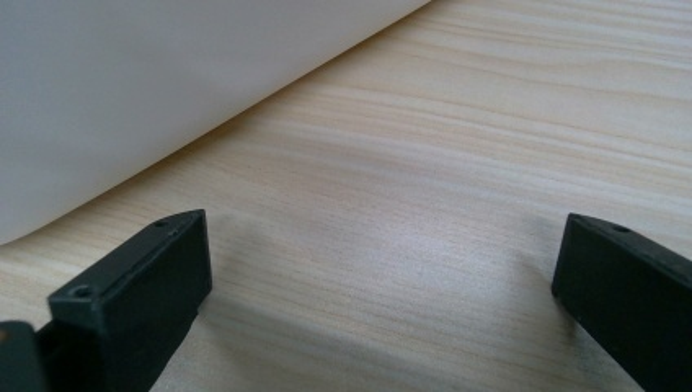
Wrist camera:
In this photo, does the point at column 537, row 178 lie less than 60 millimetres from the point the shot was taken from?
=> No
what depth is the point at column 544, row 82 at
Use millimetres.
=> It's about 150 millimetres away.
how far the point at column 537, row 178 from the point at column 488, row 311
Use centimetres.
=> Looks like 5.4 centimetres.
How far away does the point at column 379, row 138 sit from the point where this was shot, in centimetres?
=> Roughly 14.4 centimetres.
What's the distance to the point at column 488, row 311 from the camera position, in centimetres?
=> That's 11.6 centimetres.
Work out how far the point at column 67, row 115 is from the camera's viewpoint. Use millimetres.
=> I'd say 115 millimetres.
